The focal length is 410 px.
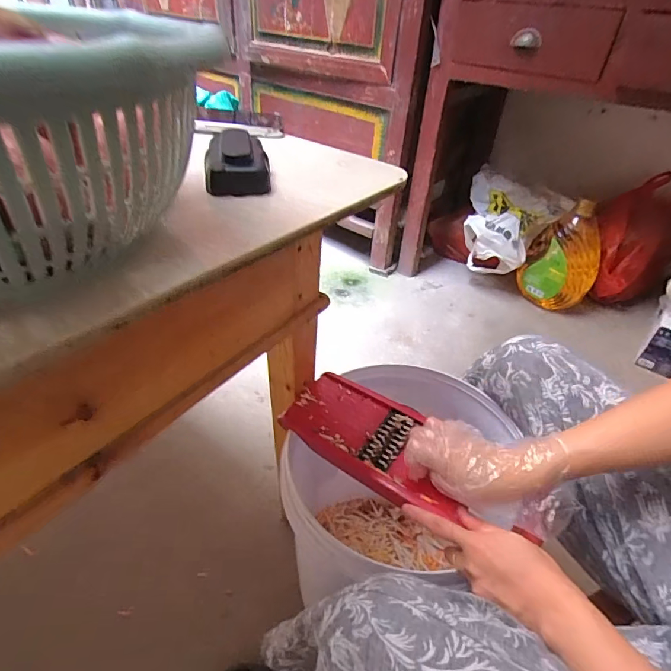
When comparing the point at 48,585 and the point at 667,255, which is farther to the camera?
the point at 667,255

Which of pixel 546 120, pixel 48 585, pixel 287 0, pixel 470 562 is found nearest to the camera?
pixel 470 562

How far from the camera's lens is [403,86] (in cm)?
114.0

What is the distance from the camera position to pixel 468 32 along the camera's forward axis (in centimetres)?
97.6

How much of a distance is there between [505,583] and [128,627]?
0.59 metres

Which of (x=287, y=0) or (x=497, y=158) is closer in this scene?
(x=287, y=0)

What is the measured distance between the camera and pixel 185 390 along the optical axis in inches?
13.92

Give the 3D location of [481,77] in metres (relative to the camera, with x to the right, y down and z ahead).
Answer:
(0.368, -0.649, 1.039)

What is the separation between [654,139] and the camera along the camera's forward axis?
1.28 m

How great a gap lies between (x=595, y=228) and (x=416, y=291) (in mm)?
622

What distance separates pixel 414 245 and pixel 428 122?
0.39 meters

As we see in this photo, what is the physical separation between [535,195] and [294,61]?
0.86 metres

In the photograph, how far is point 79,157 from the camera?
15.6 centimetres

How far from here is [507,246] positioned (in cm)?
127.3

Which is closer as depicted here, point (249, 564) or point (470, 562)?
point (470, 562)

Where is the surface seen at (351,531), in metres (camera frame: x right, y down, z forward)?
(0.027, 0.341, 0.719)

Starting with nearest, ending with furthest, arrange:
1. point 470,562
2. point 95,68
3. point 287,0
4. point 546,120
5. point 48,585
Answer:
point 95,68 → point 470,562 → point 48,585 → point 287,0 → point 546,120

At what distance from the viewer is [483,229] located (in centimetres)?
128.3

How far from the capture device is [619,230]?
137.8cm

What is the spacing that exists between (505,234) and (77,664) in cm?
135.7

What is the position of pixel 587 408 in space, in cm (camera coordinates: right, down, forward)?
(28.3, 8.2, 46.4)

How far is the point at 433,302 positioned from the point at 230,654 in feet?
3.47

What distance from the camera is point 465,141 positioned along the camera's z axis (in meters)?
1.42
